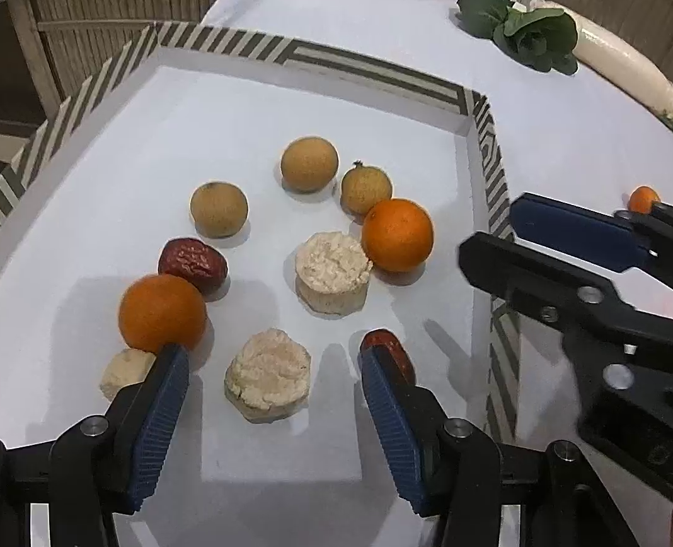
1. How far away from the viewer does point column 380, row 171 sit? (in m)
0.175
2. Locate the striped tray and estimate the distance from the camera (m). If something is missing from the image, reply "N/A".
column 484, row 145, 0.206 metres
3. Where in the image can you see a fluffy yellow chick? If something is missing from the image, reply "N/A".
N/A
